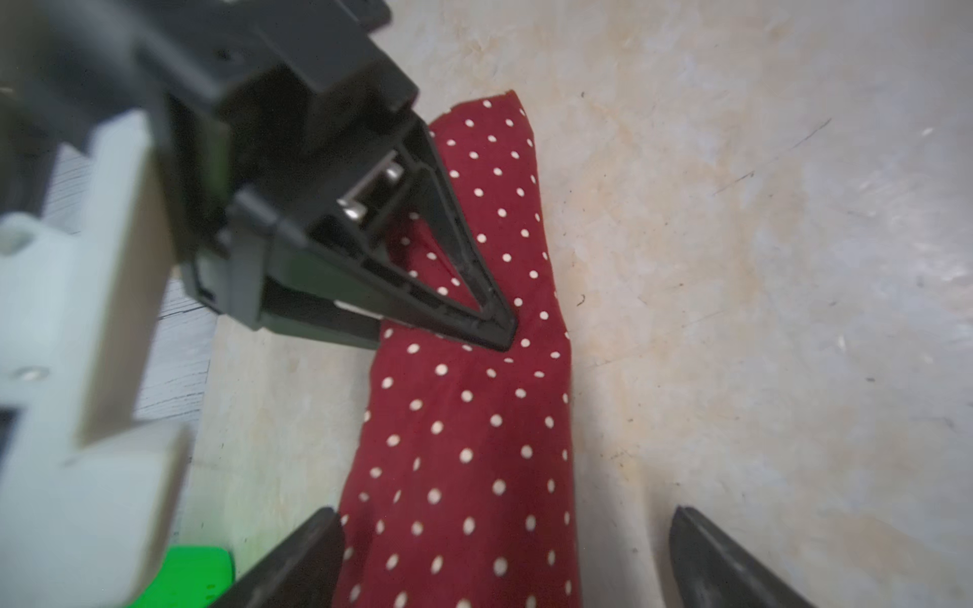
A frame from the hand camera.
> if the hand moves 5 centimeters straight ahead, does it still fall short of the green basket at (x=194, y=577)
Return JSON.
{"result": true}
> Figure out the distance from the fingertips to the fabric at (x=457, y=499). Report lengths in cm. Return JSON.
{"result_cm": 1.2}
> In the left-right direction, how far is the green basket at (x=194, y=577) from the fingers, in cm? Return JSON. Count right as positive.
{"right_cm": -22.4}
